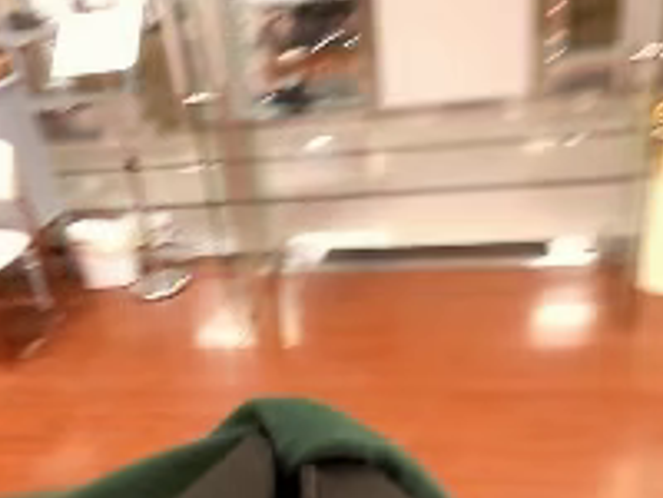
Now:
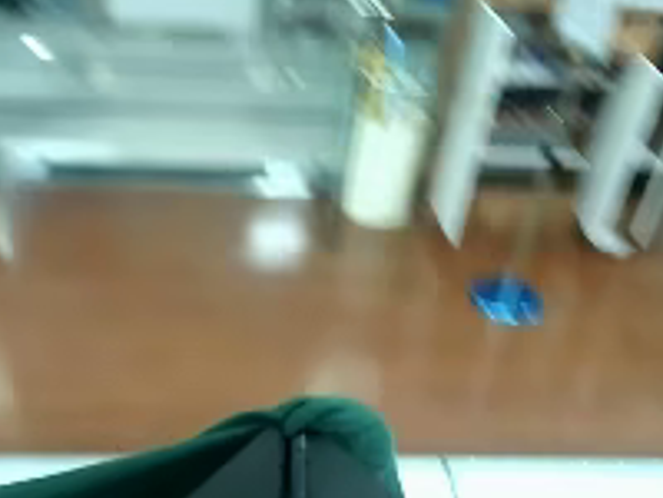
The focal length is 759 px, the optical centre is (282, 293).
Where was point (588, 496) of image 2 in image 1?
out of view
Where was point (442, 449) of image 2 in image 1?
out of view
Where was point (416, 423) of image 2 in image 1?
out of view
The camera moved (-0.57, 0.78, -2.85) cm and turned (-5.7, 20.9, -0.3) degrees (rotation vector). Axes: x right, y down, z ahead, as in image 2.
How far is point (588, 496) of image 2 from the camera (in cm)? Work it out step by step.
In image 1: out of view, so can't triangulate
Depth by eye ≈ 94.8 cm
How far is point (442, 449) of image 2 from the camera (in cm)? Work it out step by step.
In image 1: out of view, so can't triangulate
Depth by eye ≈ 98.9 cm
